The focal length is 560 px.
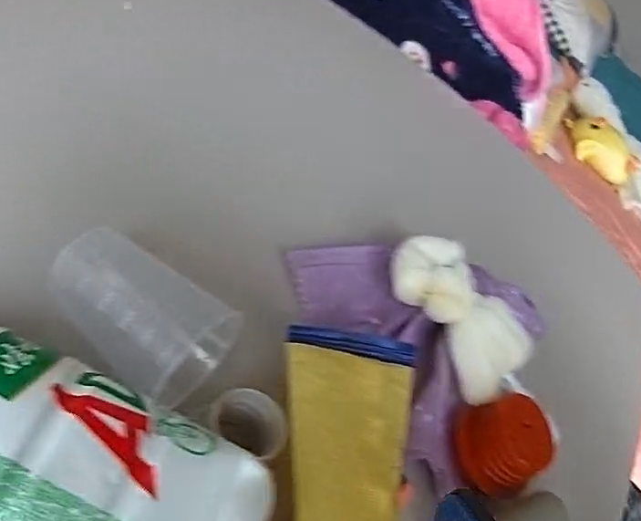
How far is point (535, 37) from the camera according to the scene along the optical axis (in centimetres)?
57.8

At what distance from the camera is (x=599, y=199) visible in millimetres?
1296

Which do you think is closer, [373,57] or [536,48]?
[373,57]

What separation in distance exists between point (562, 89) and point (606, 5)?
0.652 m

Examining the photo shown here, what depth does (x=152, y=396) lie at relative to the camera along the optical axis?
15.2 cm

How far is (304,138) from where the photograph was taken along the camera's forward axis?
1.040ft

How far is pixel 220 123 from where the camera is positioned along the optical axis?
0.291 meters

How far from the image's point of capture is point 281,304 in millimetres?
232

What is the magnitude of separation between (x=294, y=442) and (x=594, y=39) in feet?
6.453

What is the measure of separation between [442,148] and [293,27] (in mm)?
145

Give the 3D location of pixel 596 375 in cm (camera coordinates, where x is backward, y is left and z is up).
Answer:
(-32.0, -17.7, -6.3)

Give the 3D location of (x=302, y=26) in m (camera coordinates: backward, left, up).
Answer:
(-0.420, 0.007, 0.185)

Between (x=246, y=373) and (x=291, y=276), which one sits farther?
(x=291, y=276)

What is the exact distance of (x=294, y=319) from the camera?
0.231 meters

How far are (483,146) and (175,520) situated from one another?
0.377 m

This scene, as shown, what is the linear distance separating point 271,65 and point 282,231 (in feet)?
0.495

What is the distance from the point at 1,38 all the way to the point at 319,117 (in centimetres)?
19.3

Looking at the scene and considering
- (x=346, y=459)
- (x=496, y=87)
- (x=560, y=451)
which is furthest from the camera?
(x=496, y=87)

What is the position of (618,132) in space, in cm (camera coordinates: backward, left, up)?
(-140.9, -85.2, 38.4)

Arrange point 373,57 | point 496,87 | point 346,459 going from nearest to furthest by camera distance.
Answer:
1. point 346,459
2. point 373,57
3. point 496,87

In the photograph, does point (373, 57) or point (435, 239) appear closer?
point (435, 239)

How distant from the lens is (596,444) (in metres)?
0.283

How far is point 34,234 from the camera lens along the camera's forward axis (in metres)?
0.198
